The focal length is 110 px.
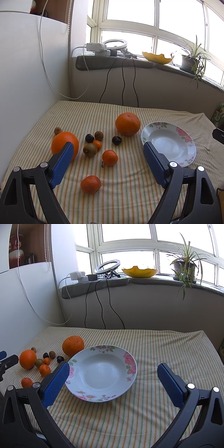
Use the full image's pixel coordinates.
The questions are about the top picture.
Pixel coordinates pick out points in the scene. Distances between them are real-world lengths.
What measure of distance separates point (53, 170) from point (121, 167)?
185 mm

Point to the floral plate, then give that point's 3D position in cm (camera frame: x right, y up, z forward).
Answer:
[188, 137], at (24.3, -8.1, 26.3)

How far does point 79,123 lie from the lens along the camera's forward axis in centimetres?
33.3

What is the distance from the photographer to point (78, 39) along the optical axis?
530 millimetres

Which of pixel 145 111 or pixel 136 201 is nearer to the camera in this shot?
pixel 136 201

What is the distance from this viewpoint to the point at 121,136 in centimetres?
30.2

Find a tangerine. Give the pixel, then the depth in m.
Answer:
(110, 157), 0.204 m

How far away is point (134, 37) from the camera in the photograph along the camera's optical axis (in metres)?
1.026

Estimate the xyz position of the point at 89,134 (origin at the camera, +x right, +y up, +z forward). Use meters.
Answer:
(-0.061, -0.060, 0.275)

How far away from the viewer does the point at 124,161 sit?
9.04 inches

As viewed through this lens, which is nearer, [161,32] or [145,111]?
[145,111]

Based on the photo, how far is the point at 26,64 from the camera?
215 millimetres

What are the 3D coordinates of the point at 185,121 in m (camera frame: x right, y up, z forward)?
(0.327, -0.040, 0.387)

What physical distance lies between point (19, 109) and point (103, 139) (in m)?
0.267

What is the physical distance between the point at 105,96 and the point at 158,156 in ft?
1.715

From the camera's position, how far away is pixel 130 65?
0.496 meters

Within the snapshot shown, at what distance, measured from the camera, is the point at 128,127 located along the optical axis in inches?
10.97

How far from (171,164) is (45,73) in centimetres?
44.6

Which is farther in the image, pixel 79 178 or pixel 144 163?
pixel 144 163

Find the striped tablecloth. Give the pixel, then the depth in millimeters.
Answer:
(127, 186), 175 millimeters
